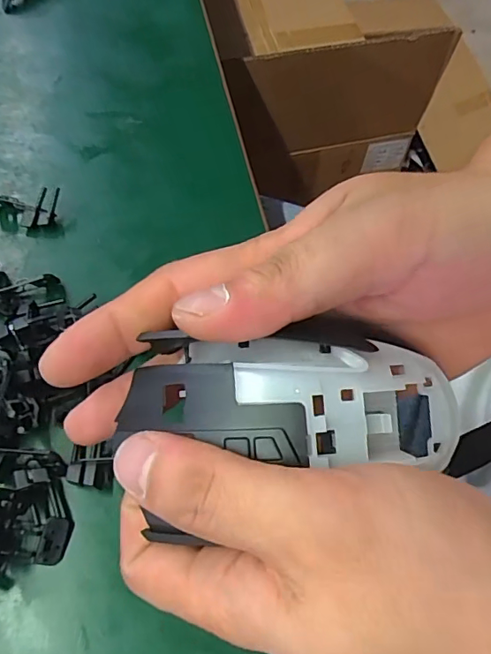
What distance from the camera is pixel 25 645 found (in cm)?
20.5

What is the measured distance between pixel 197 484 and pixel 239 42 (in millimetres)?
894

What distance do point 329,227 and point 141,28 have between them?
34.4 cm

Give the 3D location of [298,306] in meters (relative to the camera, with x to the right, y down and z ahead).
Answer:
(0.016, -0.006, 0.149)

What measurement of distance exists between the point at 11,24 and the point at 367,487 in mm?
442

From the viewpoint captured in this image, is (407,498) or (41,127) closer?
(407,498)

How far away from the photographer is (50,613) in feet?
0.692

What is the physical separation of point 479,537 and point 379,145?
762 millimetres

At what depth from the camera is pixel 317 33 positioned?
2.882ft

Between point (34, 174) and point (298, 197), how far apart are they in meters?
0.548

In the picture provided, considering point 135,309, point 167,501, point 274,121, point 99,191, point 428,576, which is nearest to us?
point 428,576

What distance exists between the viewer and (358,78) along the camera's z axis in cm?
65.5

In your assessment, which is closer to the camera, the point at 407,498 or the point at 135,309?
the point at 407,498

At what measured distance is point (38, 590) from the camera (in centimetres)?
21.6

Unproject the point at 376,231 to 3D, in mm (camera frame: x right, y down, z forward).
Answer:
(38, -28, 146)

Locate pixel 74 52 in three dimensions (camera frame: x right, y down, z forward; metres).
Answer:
(-0.131, -0.210, 0.382)

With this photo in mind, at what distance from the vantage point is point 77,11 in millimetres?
405

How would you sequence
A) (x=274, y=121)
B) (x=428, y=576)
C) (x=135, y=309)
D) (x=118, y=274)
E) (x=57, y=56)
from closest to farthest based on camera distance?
(x=428, y=576), (x=135, y=309), (x=118, y=274), (x=57, y=56), (x=274, y=121)

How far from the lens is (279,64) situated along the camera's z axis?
607 mm

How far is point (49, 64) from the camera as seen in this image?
373 mm

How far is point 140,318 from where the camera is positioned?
16.4 centimetres

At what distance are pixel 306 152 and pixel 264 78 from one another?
160mm
